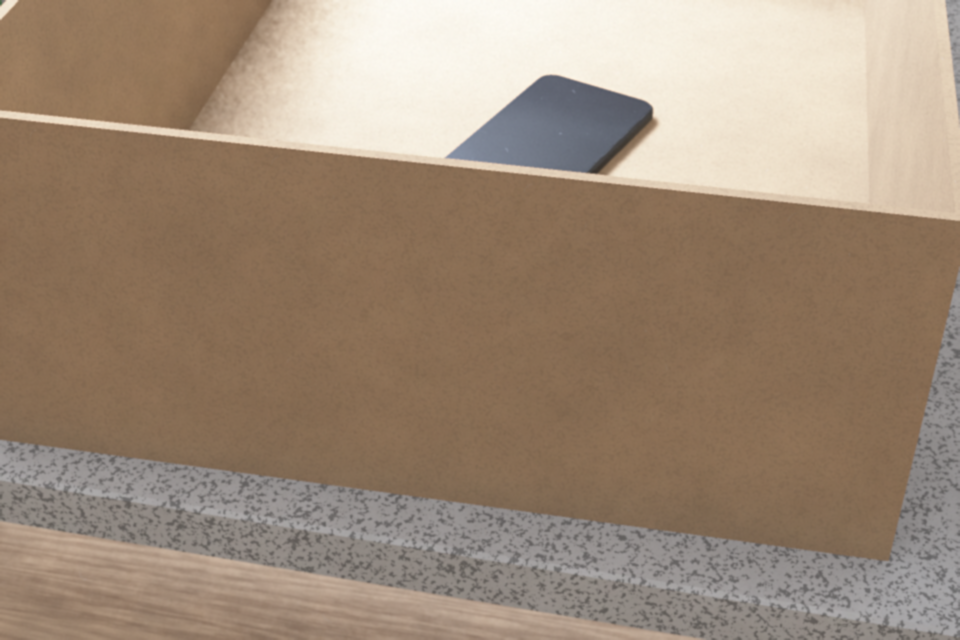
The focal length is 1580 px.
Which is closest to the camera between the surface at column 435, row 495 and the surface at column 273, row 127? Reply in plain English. Should be the surface at column 435, row 495.
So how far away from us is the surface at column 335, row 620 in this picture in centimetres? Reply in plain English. It's about 160.8 centimeters away.
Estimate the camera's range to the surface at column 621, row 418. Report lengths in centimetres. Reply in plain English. Roughly 63.9 centimeters.
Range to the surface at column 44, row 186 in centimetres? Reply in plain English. It's about 62.1 centimeters away.
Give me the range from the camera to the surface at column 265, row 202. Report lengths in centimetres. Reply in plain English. 60.7 centimeters, roughly.
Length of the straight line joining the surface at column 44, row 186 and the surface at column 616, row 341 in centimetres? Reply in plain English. 23.2 centimeters
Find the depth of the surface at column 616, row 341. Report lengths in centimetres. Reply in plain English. The camera is 61.6 centimeters from the surface at column 616, row 341.
